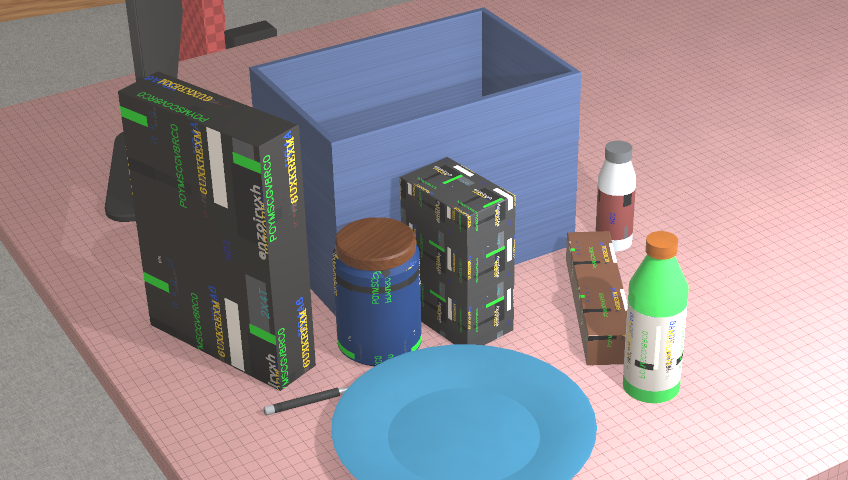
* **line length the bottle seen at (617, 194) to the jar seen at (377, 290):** 34 centimetres
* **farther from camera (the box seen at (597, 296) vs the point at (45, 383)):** The point at (45, 383)
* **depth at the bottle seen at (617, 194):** 173 centimetres
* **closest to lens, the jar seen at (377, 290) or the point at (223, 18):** The jar seen at (377, 290)
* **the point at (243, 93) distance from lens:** 212 centimetres
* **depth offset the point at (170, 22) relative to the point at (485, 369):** 34 centimetres
